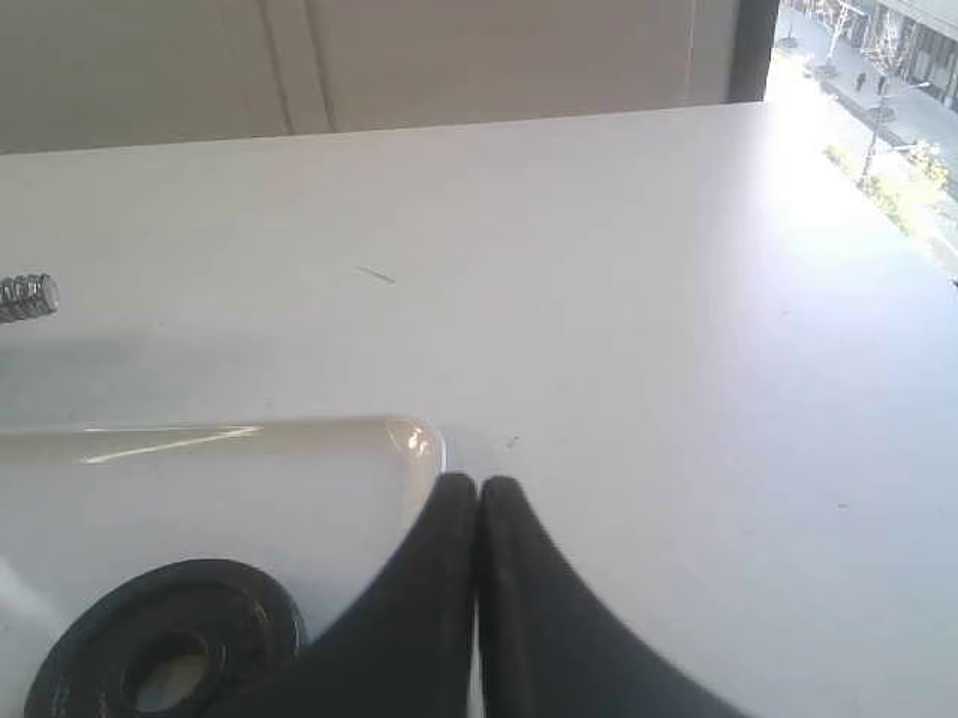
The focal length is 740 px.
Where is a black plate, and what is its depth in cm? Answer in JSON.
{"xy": [157, 648], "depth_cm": 27.2}
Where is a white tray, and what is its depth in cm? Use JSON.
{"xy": [225, 449], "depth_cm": 37.3}
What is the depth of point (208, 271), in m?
0.53
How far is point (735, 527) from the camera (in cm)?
30.7
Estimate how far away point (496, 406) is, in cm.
38.2
